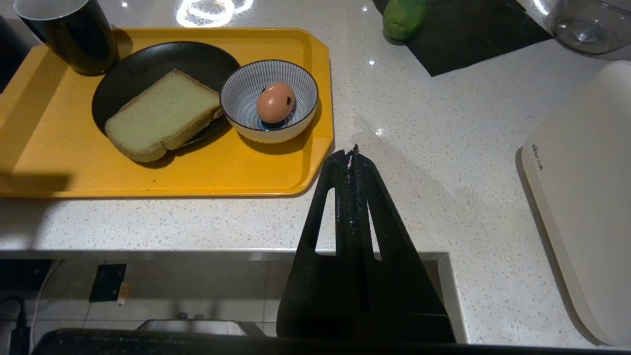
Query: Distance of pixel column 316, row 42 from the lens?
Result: 47.2 cm
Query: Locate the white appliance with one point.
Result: column 587, row 196
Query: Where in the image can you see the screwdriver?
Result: not found
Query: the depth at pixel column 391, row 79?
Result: 46.3 cm
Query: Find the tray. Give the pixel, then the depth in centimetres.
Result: column 148, row 172, 38.3 cm
